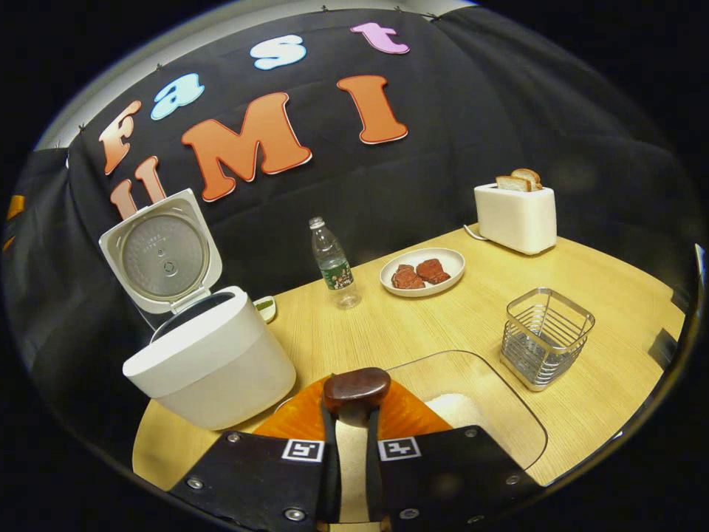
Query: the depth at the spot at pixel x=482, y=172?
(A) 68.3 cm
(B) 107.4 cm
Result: A
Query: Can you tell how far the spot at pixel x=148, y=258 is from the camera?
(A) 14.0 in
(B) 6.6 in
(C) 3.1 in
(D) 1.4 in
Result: A
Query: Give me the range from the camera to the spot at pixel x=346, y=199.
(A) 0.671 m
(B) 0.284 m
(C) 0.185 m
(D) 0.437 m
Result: A
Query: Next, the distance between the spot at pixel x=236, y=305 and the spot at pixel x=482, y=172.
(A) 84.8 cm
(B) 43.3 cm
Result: A
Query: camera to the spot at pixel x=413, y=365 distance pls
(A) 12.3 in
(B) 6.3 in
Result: A
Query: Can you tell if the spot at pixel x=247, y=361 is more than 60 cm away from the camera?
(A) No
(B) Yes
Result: A
